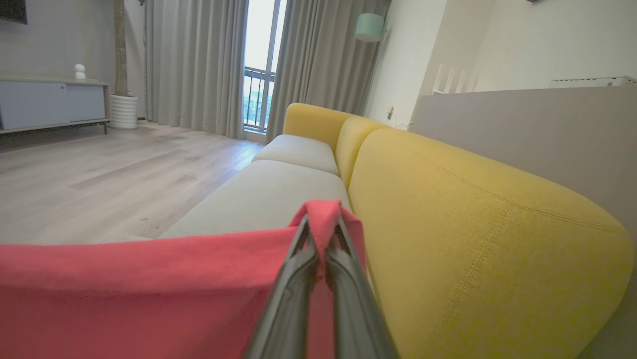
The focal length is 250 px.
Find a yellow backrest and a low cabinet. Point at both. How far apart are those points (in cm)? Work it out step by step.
Yellow backrest: at (473, 224), depth ~ 37.8 cm
Low cabinet: at (50, 105), depth ~ 177.0 cm
Difference across the image ~ 242.2 cm
Depth difference = 177.0 - 37.8 = 139.2 cm
Distance = sqrt(difference across the image**2 + depth difference**2) = sqrt(242.2**2 + 139.2**2) = 279.4 cm
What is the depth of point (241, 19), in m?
2.94
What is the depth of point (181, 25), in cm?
296.4
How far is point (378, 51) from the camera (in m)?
3.04
